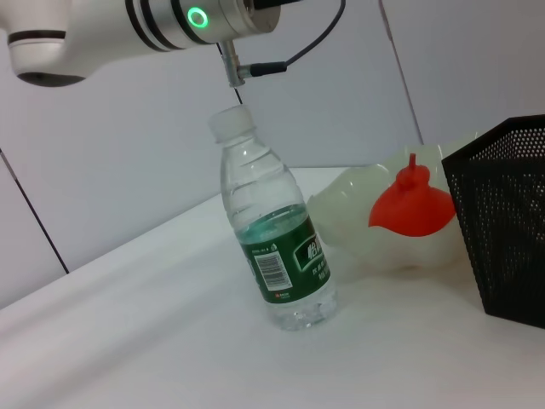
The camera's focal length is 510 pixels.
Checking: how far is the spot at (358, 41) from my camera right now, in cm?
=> 67.5 cm or so.
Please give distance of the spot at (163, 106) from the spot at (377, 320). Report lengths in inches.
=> About 25.8 in.
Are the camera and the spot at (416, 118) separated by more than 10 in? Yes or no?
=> yes
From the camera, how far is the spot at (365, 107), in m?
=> 0.723 m from the camera.
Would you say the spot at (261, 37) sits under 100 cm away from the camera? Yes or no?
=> yes
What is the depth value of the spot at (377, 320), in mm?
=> It's about 387 mm away.
